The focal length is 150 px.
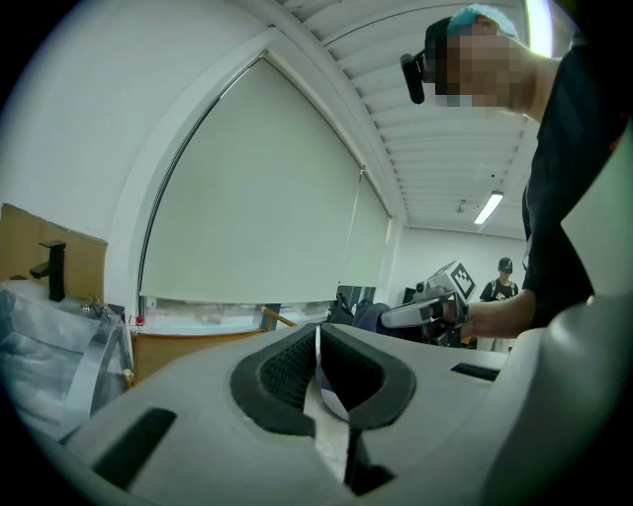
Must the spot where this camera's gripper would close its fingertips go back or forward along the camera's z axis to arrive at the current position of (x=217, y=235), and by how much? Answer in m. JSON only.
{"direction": "forward", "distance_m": 0.617}

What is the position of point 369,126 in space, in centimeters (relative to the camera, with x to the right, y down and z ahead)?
(67.2, -165.0, 154.3)

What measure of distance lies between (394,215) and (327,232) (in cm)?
287.5

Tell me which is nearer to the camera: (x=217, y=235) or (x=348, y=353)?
(x=348, y=353)

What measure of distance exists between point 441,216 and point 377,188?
217.4 cm

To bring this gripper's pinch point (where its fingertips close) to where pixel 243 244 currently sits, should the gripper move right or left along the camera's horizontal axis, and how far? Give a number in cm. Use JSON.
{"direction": "left", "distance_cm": 45.6}

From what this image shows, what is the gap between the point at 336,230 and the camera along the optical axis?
1.644m

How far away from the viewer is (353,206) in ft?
6.354

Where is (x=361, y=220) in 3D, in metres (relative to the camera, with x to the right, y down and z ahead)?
(0.656, -0.477, 2.163)

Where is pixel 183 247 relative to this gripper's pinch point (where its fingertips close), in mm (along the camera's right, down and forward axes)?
(-671, -78, 485)

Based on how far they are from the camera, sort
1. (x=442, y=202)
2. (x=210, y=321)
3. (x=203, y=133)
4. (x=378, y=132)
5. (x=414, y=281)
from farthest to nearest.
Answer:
(x=414, y=281) > (x=442, y=202) > (x=378, y=132) > (x=210, y=321) > (x=203, y=133)

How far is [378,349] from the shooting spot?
6.5 cm

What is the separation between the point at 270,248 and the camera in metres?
1.003

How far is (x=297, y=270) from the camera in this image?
1.211 metres

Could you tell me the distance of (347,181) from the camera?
5.884 ft

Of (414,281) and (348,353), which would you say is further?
(414,281)

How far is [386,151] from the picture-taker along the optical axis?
2003mm

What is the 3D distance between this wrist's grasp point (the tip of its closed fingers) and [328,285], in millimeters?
1502

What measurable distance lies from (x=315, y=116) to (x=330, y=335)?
186.6cm

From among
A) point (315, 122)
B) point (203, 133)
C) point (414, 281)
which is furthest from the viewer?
point (414, 281)

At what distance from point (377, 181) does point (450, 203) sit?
5.842 feet

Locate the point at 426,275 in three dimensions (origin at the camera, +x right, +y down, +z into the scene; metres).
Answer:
(2.759, 0.574, 3.280)

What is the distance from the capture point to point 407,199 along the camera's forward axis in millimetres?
3083

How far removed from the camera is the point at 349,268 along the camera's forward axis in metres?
1.940

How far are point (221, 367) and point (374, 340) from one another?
0.264 ft

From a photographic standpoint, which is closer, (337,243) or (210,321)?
(210,321)

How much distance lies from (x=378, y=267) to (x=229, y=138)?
3.033 metres
